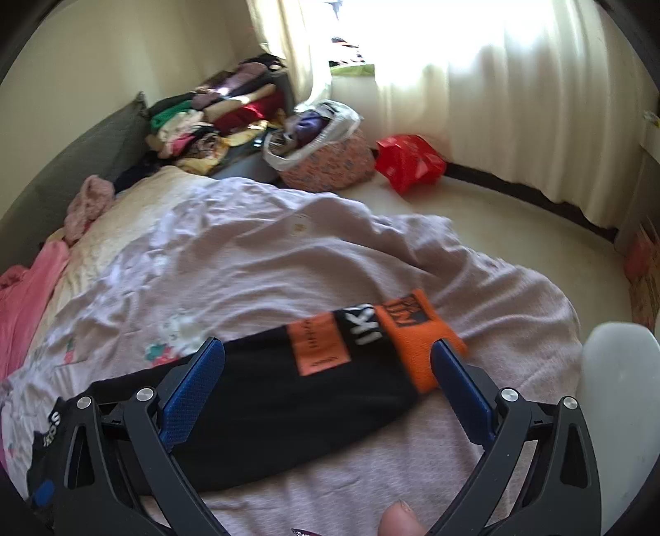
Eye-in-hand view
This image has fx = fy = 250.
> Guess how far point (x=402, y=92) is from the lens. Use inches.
around 41.3 inches
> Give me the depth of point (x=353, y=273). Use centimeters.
around 23.2 centimeters
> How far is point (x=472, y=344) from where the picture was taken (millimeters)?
around 162 millimeters
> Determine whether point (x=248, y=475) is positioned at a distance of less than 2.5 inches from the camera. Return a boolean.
false
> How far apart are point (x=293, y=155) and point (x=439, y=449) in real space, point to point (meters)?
around 1.324 meters
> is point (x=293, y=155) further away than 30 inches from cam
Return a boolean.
true
